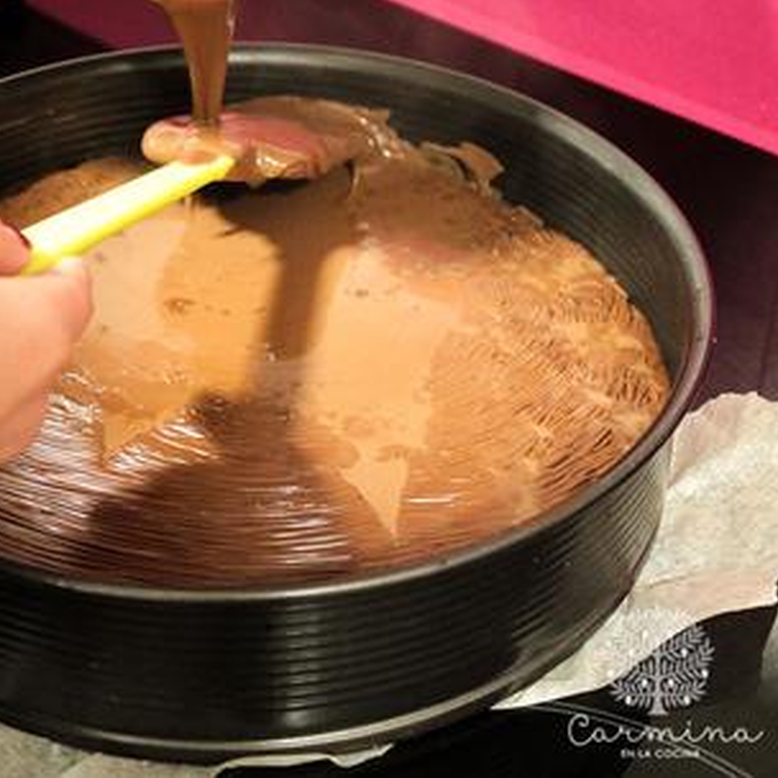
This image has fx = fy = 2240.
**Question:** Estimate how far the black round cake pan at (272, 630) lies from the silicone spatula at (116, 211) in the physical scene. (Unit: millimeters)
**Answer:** 128 millimeters

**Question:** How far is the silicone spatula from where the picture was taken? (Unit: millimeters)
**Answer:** 623 millimeters

